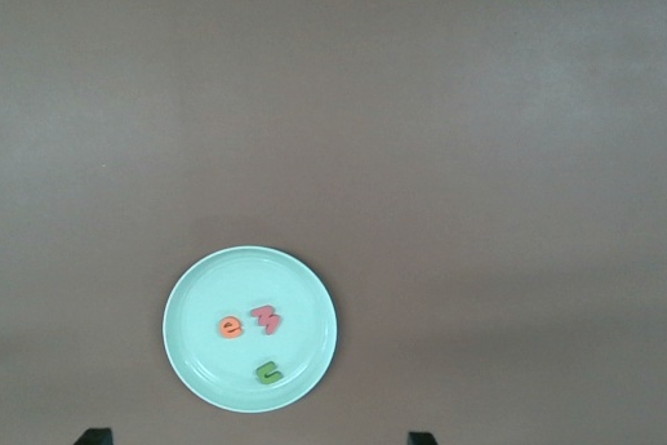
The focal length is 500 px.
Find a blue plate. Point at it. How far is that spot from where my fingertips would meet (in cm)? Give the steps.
Where the fingertips would meet: at (264, 442), depth ≈ 16.4 cm
Blue plate: at (247, 363), depth ≈ 60.1 cm
Ahead = object depth - fingertip depth = 60.1 - 16.4 = 43.7 cm
Right of the fingertips ≈ -5.0 cm
Down from the fingertips ≈ 6.3 cm
Total distance = sqrt(ahead^2 + right^2 + down^2) = sqrt(43.7^2 + (-5.0)^2 + 6.3^2) = 44.4 cm
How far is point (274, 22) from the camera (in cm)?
53.9
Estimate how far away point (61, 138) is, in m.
0.560
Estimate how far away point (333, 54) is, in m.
0.545
